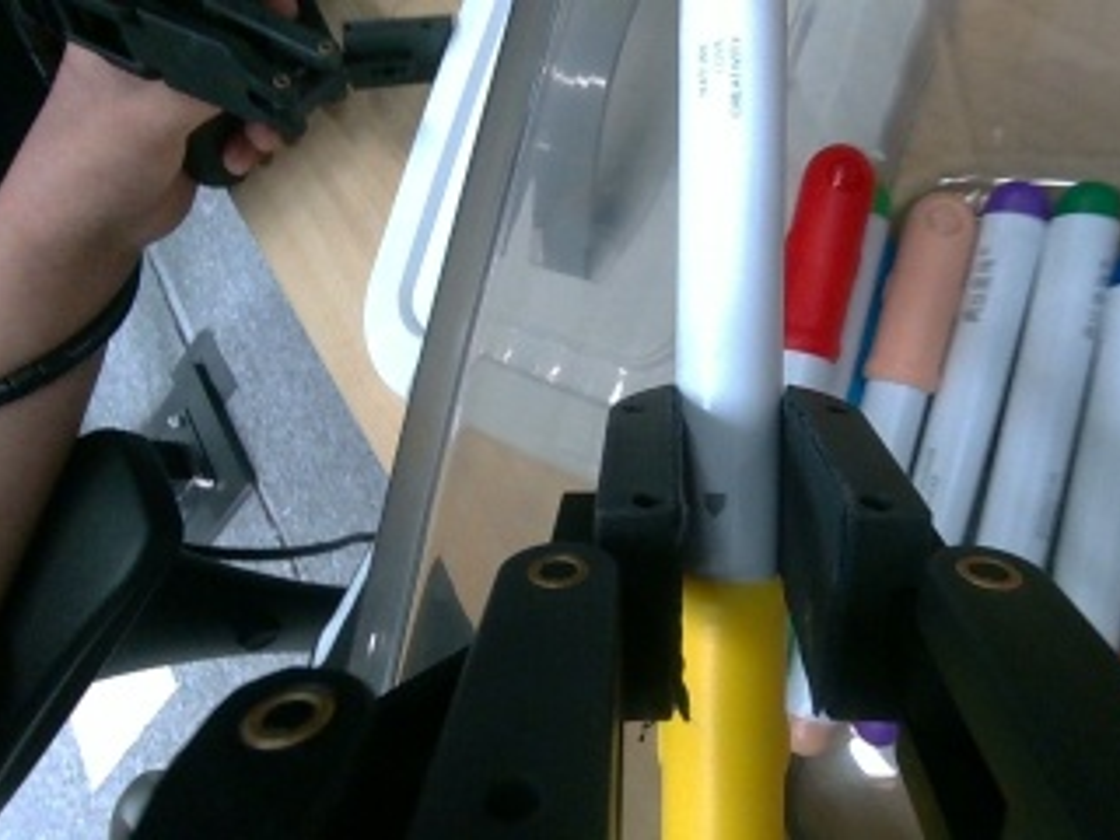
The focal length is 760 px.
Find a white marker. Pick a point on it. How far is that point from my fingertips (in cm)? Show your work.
Where the fingertips would meet: at (713, 463), depth: about 11.2 cm
White marker: at (1016, 208), depth: about 17.5 cm
Ahead = object depth - fingertip depth = 17.5 - 11.2 = 6.3 cm
Right of the fingertips: about 7.5 cm
Down from the fingertips: about -5.5 cm
Distance = sqrt(ahead^2 + right^2 + down^2) = sqrt(6.3^2 + 7.5^2 + (-5.5)^2) = 11.2 cm
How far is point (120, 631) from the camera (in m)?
0.362
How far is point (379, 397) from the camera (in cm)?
29.0
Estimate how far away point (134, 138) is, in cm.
28.9
